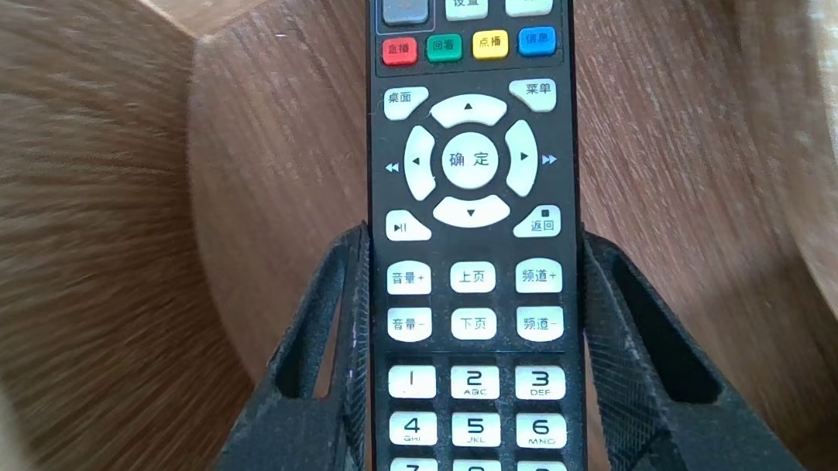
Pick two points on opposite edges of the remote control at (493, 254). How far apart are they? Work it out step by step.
True span ~ 4.4 cm
Edge pixels: (372, 257), (577, 252)
Apparent span = sqrt((577 - 372)**2 + (257 - 252)**2) = 205 px
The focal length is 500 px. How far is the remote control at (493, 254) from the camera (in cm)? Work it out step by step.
Depth = focal length * true span / apparent span = 500 * 4.4 / 205 = 10.7 cm
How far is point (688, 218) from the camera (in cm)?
19.8
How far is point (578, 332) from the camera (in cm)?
10.6
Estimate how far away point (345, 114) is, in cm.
18.8
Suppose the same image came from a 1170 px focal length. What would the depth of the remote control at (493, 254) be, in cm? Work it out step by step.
Depth = focal length * true span / apparent span = 1170 * 4.4 / 205 = 25.1 cm
